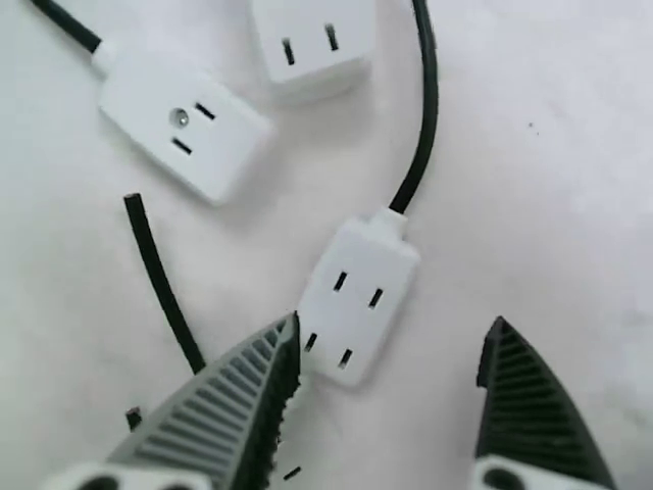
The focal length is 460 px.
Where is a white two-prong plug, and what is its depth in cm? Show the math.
Position in the image: (361, 280)
Edges: (317, 372), (393, 213)
Size in the image = √((393 - 317)² + (372 - 213)²) = 176 px
Real size ≈ 6.4 cm
Depth = focal length × real size / size in the image = 460 × 6.4 / 176 = 16.7 cm
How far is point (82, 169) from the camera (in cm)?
16.4
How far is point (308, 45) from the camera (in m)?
0.130
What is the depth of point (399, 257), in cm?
15.4
